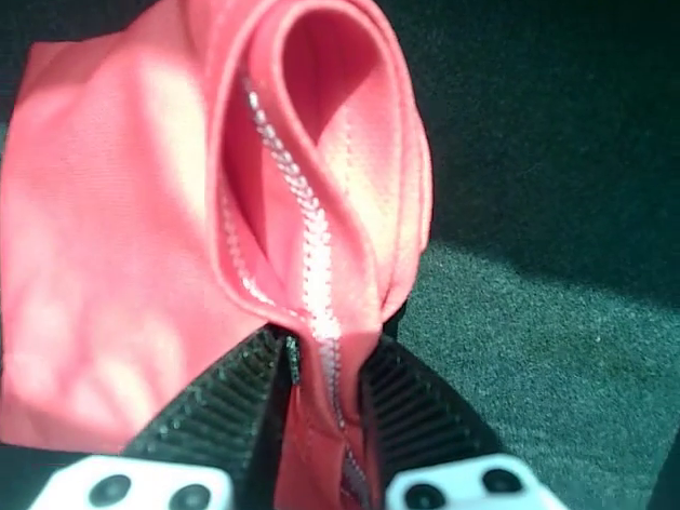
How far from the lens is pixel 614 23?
7.68 inches

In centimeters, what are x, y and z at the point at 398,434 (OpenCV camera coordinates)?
(1.1, 3.3, 9.0)

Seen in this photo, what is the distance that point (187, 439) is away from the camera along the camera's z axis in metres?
0.087

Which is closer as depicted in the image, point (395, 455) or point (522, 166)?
point (395, 455)

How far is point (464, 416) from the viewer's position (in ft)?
0.307

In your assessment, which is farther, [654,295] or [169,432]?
[654,295]

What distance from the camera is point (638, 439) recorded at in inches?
8.41

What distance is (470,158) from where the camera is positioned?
0.207 meters

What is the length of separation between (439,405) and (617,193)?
0.500 ft

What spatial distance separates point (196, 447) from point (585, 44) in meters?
0.204

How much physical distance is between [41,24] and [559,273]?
251mm

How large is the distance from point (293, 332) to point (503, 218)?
125mm

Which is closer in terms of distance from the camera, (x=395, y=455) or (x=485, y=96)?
(x=395, y=455)

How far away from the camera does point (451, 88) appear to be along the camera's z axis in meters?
0.204

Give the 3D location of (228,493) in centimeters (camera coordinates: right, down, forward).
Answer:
(-1.7, 3.5, 7.4)

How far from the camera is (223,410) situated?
0.095m

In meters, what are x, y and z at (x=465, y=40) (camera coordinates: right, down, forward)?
(0.051, -0.088, 0.201)

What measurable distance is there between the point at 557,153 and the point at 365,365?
0.141 meters

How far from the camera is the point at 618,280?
0.207m

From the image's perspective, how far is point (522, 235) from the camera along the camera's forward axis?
209mm
